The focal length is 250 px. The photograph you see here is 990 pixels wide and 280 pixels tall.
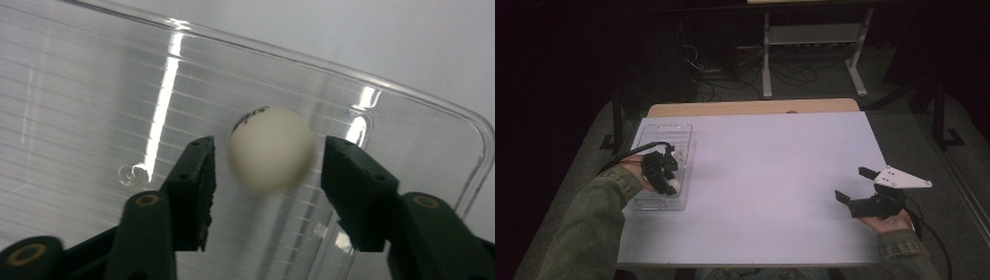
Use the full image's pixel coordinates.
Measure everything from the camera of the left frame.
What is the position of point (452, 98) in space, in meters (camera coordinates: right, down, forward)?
(0.113, -0.022, 0.137)

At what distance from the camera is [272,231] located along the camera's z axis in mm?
158

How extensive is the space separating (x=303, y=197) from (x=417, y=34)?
0.356ft

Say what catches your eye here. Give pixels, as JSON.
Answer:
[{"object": "clear rectangular plastic tray", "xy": [407, 99]}]

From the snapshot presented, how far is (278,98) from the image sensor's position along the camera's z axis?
143 millimetres

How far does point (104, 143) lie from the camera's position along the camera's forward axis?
6.12 inches

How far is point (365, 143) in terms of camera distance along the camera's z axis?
144mm

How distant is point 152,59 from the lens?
14.4 centimetres

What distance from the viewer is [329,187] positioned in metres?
0.09

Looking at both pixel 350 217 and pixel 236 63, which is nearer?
pixel 350 217

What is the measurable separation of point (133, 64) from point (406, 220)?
148 millimetres

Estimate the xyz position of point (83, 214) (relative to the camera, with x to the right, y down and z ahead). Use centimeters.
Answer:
(-10.8, 4.9, 16.6)

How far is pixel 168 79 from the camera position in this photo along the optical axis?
0.14 meters

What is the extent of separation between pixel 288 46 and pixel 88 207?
16.1 cm

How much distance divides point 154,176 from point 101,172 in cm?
3.5

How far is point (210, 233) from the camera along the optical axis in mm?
161

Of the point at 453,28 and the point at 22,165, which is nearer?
the point at 453,28
